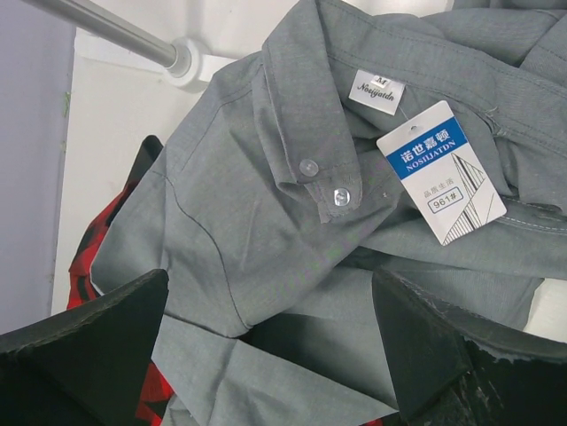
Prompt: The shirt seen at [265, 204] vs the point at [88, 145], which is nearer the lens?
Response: The shirt seen at [265, 204].

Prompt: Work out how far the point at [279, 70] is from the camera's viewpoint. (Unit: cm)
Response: 21.9 centimeters.

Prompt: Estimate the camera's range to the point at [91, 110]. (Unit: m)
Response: 0.503 meters.

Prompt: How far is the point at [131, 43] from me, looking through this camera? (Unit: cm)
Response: 32.4 centimeters.

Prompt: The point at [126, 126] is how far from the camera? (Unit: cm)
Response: 47.8 centimeters.

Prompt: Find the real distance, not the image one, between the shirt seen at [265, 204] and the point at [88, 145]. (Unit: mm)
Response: 396 millimeters.

